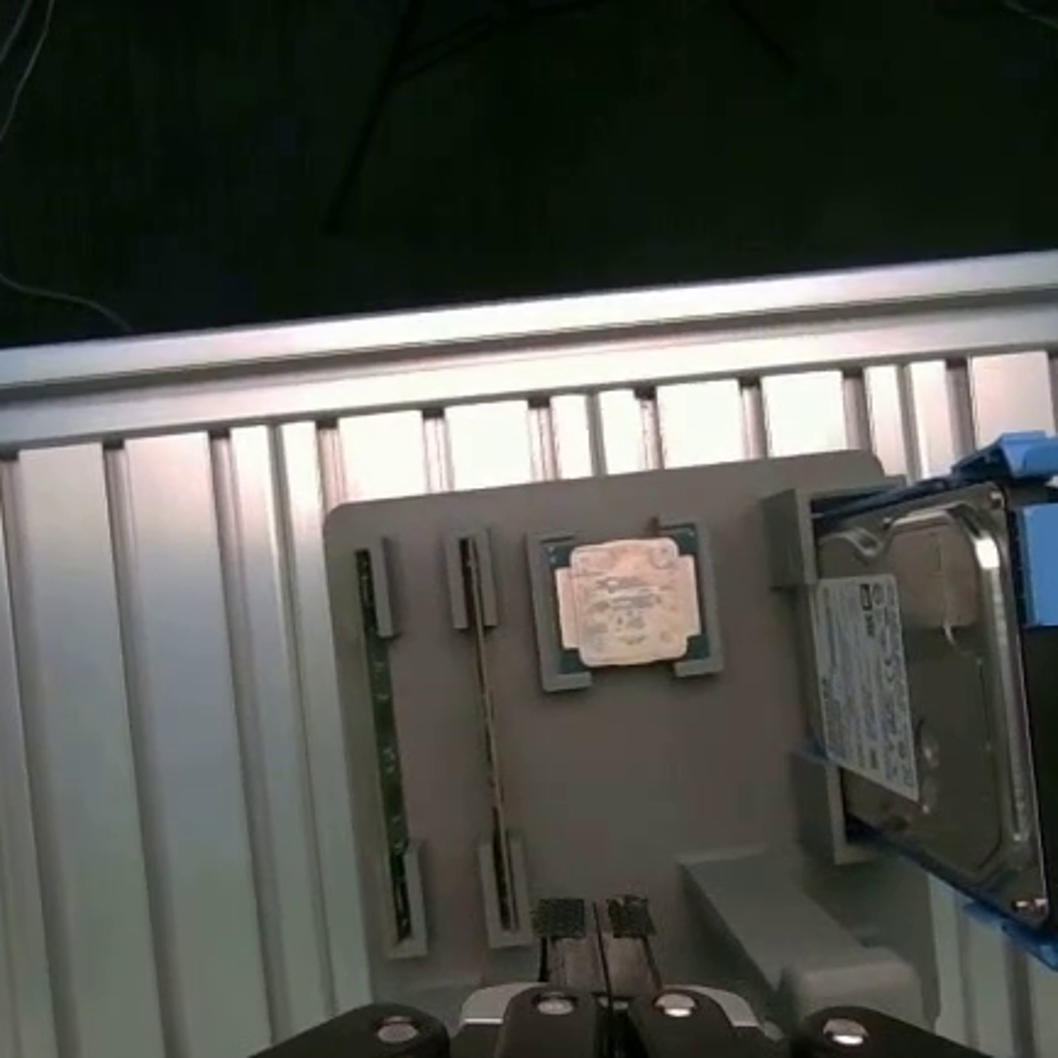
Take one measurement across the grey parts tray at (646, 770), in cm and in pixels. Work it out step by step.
Actual span ≈ 16.7 cm
Edges: (351, 769), (805, 721)
Span in the image = sqrt((805 - 351)^2 + (769 - 721)^2) = 457 px
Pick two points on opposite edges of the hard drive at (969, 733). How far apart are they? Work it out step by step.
Actual span ≈ 10.1 cm
Edges: (947, 484), (984, 903)
Span in the image = sqrt((984 - 947)^2 + (903 - 484)^2) = 421 px
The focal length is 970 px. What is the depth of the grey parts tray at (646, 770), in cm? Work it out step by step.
Distance = focal length * actual span / span in the image = 970 * 16.7 / 457 = 35.4 cm
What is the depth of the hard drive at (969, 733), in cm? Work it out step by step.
Distance = focal length * actual span / span in the image = 970 * 10.1 / 421 = 23.3 cm
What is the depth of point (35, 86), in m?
1.22
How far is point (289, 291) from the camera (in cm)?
119.5
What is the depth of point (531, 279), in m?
1.20
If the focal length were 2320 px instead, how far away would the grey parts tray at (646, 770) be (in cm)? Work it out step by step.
Distance = focal length * actual span / span in the image = 2320 * 16.7 / 457 = 84.8 cm
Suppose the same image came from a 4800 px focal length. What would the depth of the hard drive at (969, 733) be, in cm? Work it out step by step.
Distance = focal length * actual span / span in the image = 4800 * 10.1 / 421 = 115.2 cm
